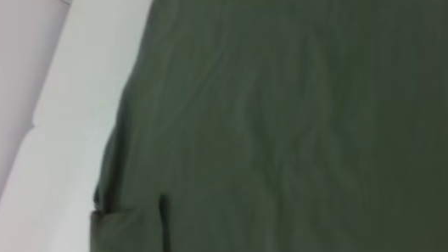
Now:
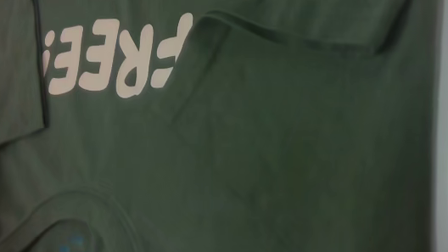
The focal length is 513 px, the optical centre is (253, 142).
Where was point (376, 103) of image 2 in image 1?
out of view
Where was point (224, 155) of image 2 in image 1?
out of view
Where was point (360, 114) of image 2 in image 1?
out of view
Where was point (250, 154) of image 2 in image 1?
out of view
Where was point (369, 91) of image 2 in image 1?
out of view
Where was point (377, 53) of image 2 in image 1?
out of view
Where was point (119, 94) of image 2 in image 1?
out of view
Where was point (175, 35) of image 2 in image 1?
out of view
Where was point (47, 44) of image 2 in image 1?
out of view
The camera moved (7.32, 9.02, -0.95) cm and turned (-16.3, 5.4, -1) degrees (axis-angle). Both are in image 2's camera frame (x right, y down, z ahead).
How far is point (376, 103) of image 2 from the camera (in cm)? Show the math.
Match in image 1: out of view, so can't triangulate
Estimated depth ≈ 23.8 cm
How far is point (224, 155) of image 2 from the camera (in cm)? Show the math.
Match in image 1: out of view, so can't triangulate
Estimated depth ≈ 29.0 cm
